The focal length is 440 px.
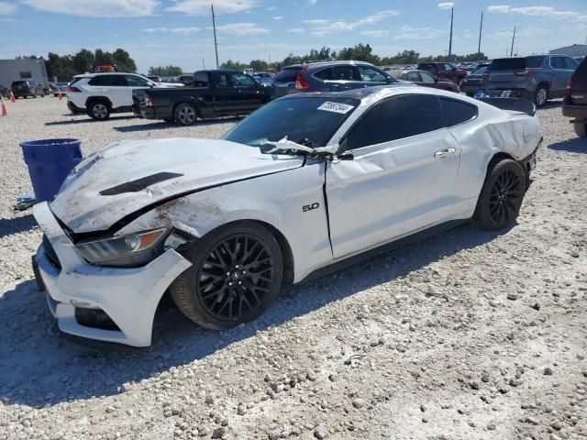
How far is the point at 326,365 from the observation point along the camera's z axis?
262cm

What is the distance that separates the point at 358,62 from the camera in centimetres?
1179

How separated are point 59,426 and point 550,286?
346 cm

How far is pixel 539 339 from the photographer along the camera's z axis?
110 inches

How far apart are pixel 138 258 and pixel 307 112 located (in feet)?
6.37

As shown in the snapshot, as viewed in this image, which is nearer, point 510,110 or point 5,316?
point 5,316

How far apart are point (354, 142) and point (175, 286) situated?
169 cm

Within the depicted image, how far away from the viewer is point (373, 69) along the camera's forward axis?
11.9 meters

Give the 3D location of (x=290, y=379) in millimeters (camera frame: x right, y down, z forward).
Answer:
(-18, 917, 2510)

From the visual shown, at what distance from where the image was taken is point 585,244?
4.12m

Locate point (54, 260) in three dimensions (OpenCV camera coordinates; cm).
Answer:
(-148, 25, 271)

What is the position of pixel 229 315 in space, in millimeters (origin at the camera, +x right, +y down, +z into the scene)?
(-419, 630, 2879)

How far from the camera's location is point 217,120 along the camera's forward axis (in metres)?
15.0

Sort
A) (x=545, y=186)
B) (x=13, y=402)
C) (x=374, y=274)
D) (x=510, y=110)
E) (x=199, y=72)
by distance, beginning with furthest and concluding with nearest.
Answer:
(x=199, y=72), (x=545, y=186), (x=510, y=110), (x=374, y=274), (x=13, y=402)

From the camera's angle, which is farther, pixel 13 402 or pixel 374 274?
pixel 374 274

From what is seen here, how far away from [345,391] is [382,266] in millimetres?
1635

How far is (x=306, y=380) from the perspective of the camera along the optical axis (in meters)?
2.50

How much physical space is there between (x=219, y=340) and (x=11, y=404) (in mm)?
1172

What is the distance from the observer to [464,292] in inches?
133

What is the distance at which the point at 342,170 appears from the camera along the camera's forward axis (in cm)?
316

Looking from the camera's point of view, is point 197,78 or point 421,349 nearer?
point 421,349

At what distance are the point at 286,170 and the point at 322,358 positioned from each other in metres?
1.24

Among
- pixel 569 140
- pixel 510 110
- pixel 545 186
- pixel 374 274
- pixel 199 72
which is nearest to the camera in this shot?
pixel 374 274
